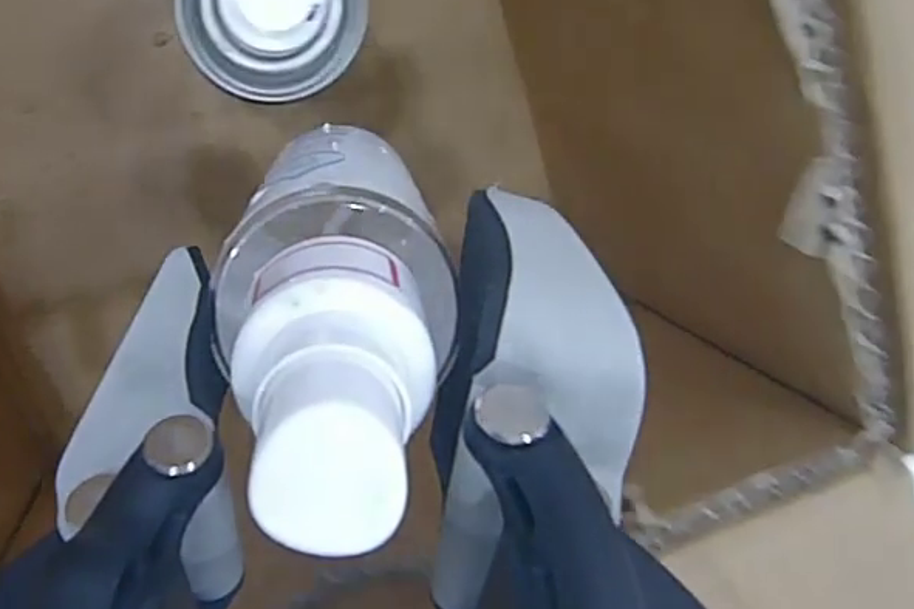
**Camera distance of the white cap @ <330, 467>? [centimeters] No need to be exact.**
7

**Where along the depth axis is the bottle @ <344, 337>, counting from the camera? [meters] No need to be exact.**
0.08

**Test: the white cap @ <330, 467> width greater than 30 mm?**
no

